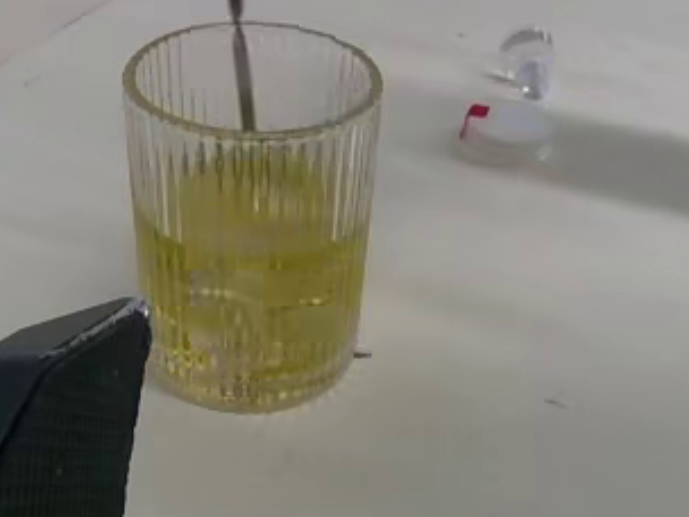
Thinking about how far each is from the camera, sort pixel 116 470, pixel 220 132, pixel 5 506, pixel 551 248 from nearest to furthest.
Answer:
1. pixel 5 506
2. pixel 116 470
3. pixel 220 132
4. pixel 551 248

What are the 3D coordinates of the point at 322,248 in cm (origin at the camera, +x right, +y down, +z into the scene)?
(-0.6, -0.3, 24.2)

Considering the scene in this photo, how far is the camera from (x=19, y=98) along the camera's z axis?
40.8 cm

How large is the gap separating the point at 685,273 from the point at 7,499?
0.310 m

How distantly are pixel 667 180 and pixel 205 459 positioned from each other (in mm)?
242

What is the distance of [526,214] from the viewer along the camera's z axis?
36.0 cm

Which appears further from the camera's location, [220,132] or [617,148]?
[617,148]

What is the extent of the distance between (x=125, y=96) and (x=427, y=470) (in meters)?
0.130

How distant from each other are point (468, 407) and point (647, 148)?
7.65 inches

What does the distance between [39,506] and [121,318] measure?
0.084 feet

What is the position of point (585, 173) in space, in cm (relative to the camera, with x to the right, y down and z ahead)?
(10.5, -3.7, 38.7)

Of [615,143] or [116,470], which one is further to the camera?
[615,143]

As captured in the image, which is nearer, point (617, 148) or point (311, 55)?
point (311, 55)

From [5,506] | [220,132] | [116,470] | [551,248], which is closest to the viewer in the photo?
[5,506]

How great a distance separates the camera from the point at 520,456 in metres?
0.259

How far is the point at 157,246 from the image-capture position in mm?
245

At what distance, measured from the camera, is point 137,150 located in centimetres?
23.5

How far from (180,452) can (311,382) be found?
0.140ft

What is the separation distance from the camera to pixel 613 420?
0.893ft

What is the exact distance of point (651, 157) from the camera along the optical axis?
0.402 meters

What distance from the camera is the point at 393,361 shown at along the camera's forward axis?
0.288 m

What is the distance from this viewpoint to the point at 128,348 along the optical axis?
0.095 m

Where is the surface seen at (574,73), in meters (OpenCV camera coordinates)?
(0.120, -0.096, 0.464)
